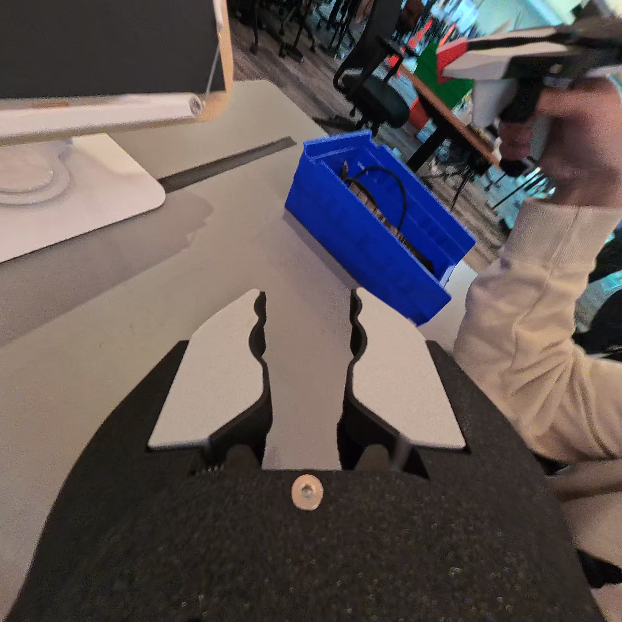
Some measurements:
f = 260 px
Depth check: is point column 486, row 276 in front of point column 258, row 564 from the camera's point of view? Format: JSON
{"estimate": false}

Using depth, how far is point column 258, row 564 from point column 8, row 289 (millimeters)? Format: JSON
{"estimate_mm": 296}

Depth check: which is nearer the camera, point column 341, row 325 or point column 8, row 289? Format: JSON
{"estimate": "point column 8, row 289"}

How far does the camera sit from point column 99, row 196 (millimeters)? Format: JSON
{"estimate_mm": 279}

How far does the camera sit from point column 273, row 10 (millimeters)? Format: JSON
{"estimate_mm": 2942}

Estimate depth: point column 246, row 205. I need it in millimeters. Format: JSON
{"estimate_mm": 384}

